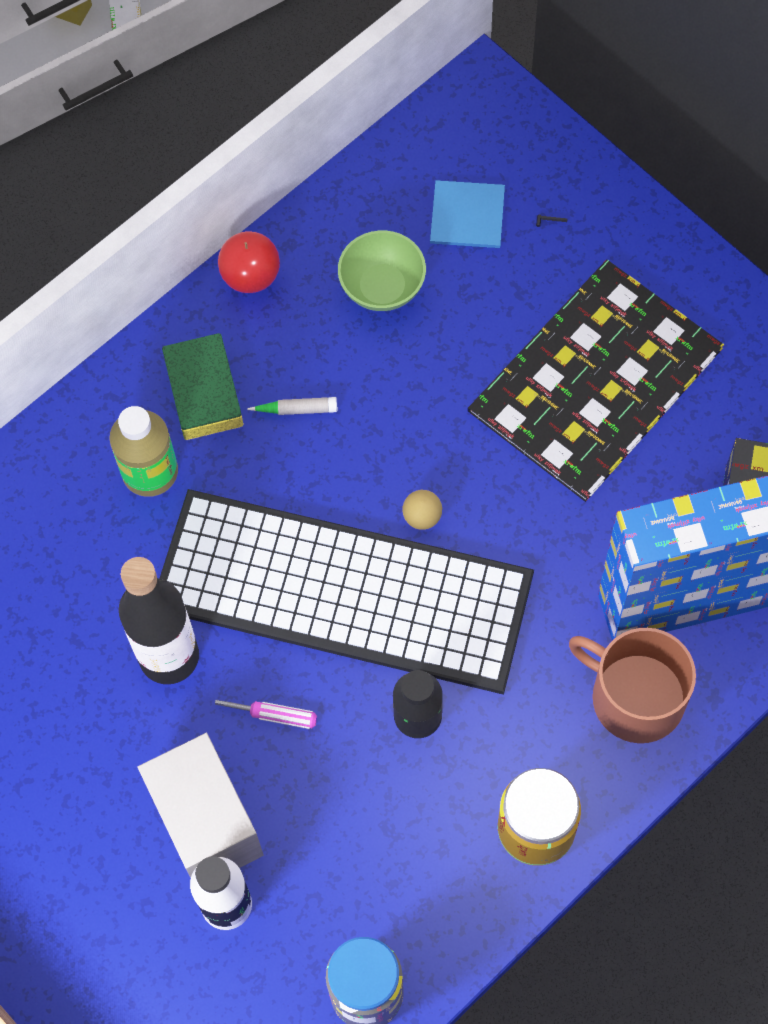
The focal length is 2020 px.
Please determine how far apart the marker at [299, 406] and the screwdriver at [276, 713] are. Report lengths in meters. Tell me briefly.
Approximately 0.33 metres.
distance camera pixel [74, 660]
Report lengths in meters. Tell me briefly.
About 1.99 metres from the camera.
Find the distance between the sponge at [202, 386] and the bottle at [417, 704]. Report lengths in meters. Tell me briefly.
About 0.42 metres apart.
Find out if the marker at [299, 406] is farther than 1.1 metres from the camera
Yep
Camera distance of the sponge at [202, 386] (meters)? Tell me briefly.
Maybe 2.06 metres.
I'd like the distance from the camera to the bottle at [417, 704]. Report lengths in meters. Tell me briefly.
Roughly 1.87 metres.
How far off is the screwdriver at [276, 713] from whoever took this picture (meters)? Tell me briefly.
Depth: 1.95 metres.
is pixel [403, 257] further away than 1.4 metres from cam
Yep
